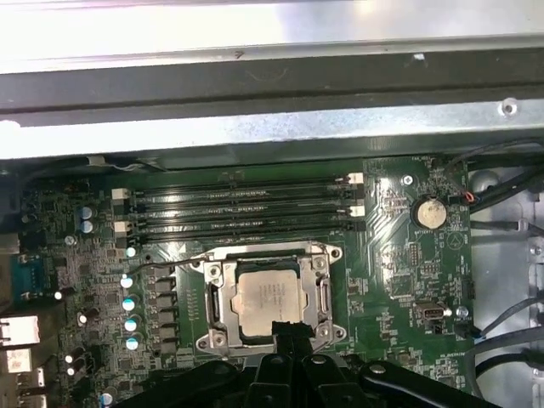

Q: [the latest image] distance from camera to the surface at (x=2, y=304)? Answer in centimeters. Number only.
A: 20.5
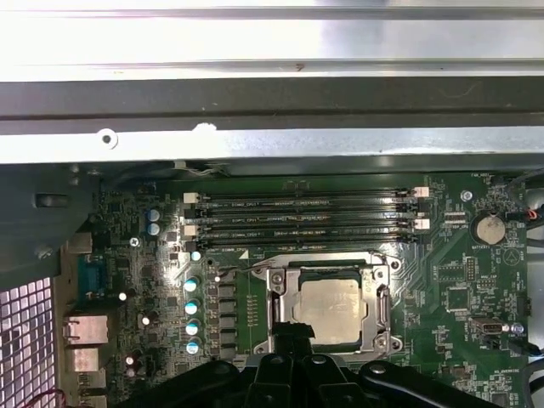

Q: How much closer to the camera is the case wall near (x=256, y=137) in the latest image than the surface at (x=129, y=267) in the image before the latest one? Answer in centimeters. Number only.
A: 14.8
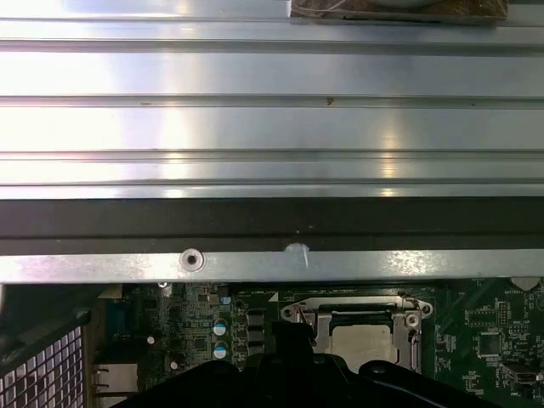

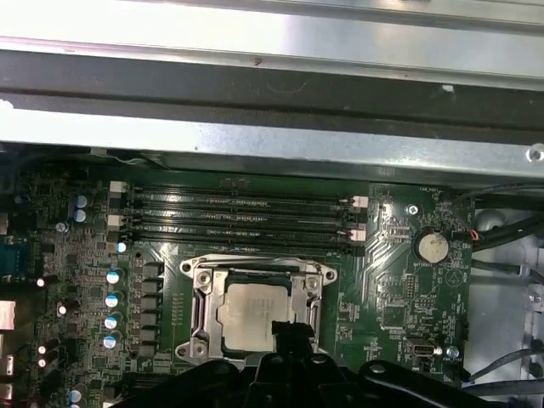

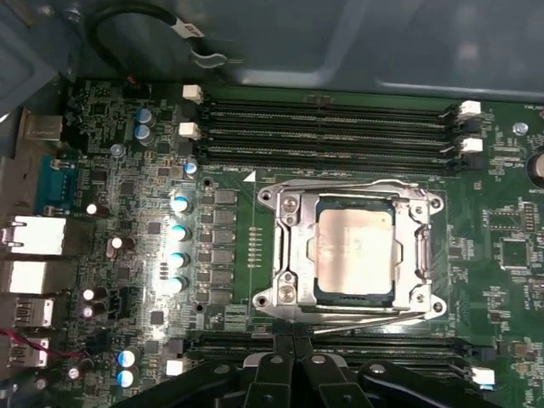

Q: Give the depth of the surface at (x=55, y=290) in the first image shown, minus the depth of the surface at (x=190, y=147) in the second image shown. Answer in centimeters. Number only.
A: 14.7
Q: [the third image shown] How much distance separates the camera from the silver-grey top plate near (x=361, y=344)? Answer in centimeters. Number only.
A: 22.1
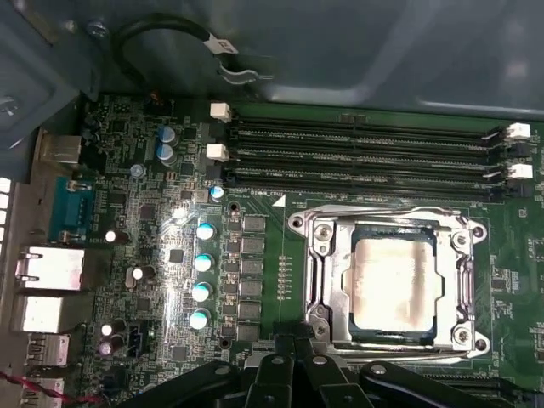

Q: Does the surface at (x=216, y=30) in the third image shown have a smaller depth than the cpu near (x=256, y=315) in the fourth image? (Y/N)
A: N
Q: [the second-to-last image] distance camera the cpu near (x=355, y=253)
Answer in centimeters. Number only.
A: 17.5
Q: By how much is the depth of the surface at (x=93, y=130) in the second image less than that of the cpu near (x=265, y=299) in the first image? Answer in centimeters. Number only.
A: 14.5
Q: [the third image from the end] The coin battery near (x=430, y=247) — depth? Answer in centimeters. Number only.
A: 22.1
